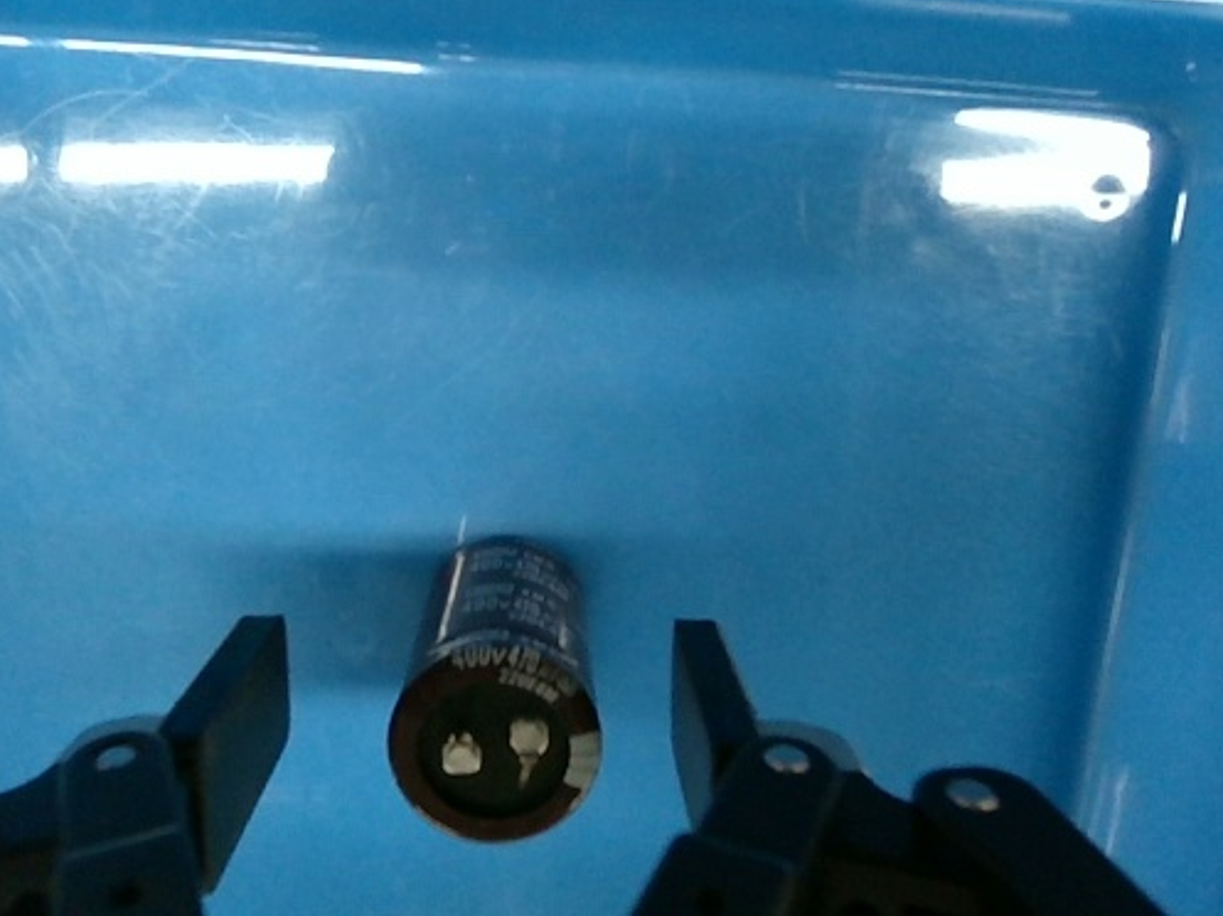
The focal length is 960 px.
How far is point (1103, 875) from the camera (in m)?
0.09
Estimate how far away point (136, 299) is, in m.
0.17
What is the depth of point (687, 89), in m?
0.16
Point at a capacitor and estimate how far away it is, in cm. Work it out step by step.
Position in the image: (493, 732)
Edges: (404, 689), (591, 689)
Size in the image = 591 - 404 = 187 px
Real size ≈ 2.6 cm
Depth = focal length · real size / size in the image = 960 · 2.6 / 187 = 13.3 cm
